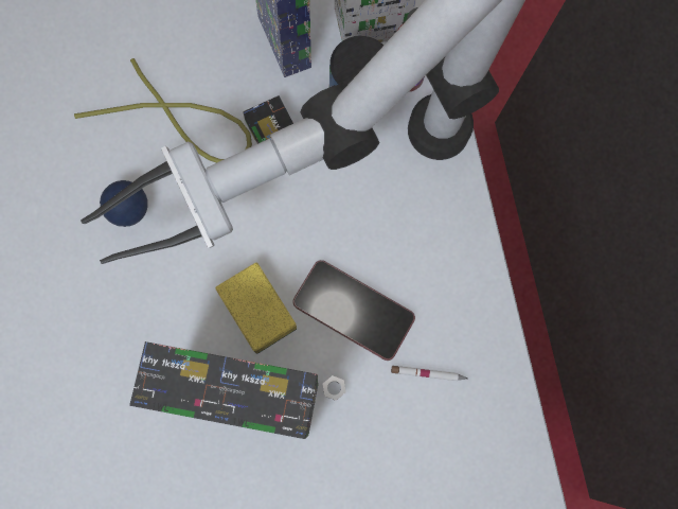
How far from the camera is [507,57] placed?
1.99m

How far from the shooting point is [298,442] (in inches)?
34.87

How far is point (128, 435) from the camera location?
883 mm

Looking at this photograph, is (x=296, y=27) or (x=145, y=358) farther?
(x=296, y=27)

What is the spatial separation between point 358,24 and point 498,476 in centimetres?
57.9

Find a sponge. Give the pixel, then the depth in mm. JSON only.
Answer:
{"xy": [256, 308], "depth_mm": 883}

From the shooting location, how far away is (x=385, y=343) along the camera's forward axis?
906 millimetres

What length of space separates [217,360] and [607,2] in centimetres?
92.4

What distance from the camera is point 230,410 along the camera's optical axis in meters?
0.69

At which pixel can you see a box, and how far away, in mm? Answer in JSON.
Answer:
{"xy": [225, 390], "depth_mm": 691}

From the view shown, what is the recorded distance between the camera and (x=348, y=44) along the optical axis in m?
0.88

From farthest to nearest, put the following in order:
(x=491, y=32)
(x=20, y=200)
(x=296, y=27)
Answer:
(x=20, y=200) > (x=296, y=27) > (x=491, y=32)

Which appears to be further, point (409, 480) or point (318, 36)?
point (318, 36)

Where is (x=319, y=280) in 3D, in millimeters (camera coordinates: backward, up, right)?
(-921, -32, -24)

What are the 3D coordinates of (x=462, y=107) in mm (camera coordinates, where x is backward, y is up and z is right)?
(-813, 160, 134)

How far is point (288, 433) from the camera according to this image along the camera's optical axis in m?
0.68

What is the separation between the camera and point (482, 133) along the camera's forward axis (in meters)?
1.94

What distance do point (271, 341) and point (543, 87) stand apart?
968 millimetres

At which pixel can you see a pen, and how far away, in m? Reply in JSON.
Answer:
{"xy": [427, 373], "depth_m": 0.898}

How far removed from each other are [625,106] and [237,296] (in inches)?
29.38
